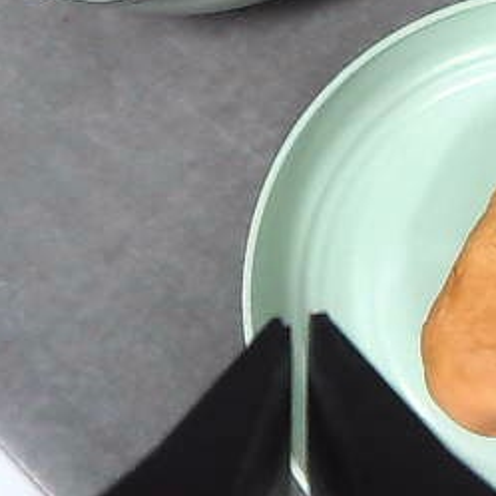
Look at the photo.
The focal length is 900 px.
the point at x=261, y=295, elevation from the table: 2.3 cm
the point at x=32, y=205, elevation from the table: 0.0 cm
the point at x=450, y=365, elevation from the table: 5.0 cm
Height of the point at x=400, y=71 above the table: 1.9 cm
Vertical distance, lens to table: 31.3 cm
